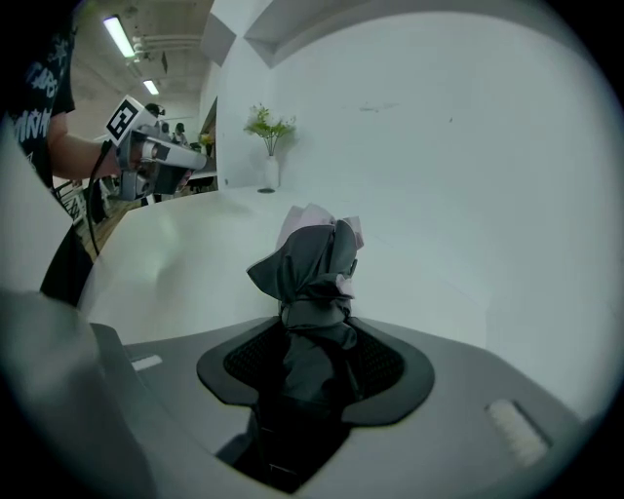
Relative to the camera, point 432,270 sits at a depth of 256 mm.
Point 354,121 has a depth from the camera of 279 mm.
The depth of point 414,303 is 201 mm.
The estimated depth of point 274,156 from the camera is 506 mm.
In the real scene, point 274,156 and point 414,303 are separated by 619 mm, point to point.
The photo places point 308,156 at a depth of 430 mm.
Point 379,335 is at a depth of 74 mm.
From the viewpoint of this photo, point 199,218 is 312 mm away.
